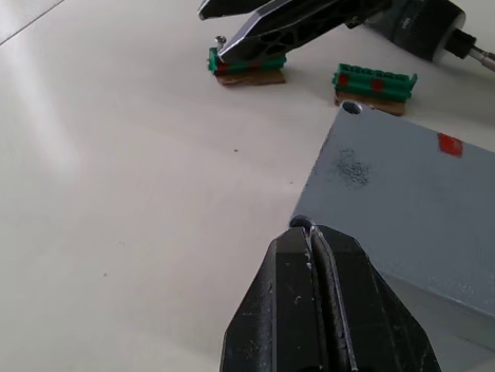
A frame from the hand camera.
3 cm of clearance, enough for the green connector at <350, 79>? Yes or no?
yes

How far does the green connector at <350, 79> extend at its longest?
approx. 48 mm

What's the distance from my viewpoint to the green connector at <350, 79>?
approx. 247 mm

